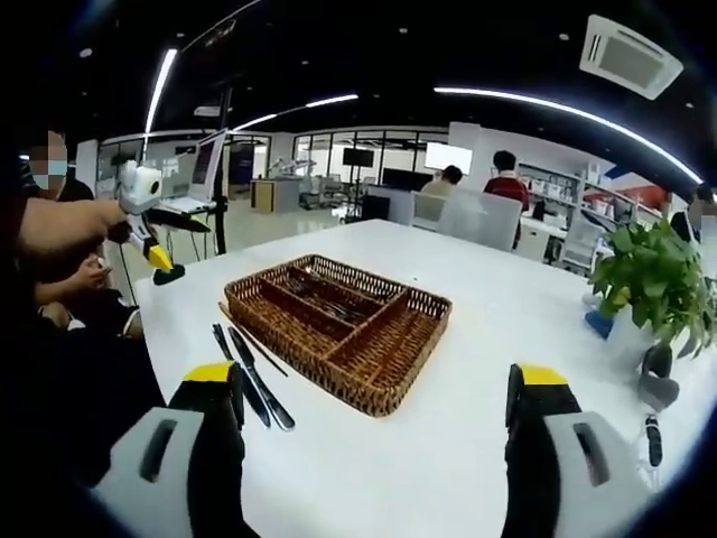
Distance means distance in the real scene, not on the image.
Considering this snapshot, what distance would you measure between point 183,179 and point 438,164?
19.648 feet

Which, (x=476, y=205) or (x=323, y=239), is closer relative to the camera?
(x=323, y=239)

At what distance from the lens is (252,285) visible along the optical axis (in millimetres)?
433

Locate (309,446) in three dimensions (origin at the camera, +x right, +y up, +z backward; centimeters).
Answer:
(-6.5, -19.6, -18.7)

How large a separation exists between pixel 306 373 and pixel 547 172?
5170 millimetres

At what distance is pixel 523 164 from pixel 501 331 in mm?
4862

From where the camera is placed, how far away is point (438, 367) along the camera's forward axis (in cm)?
32.3

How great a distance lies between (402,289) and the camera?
45.3 cm

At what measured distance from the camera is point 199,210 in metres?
0.569

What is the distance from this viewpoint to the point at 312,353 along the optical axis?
262mm

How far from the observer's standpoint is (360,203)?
514.6cm

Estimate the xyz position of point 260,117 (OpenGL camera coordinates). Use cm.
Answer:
(-286.4, 372.7, -480.4)

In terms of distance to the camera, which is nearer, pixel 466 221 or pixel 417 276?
pixel 417 276

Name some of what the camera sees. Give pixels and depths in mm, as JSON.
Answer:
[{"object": "knives", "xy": [252, 370], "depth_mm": 272}, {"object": "tray", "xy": [387, 381], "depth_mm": 285}]

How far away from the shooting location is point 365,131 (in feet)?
17.581

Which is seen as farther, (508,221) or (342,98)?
(342,98)

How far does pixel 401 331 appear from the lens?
394 mm

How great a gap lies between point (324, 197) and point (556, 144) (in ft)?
17.870
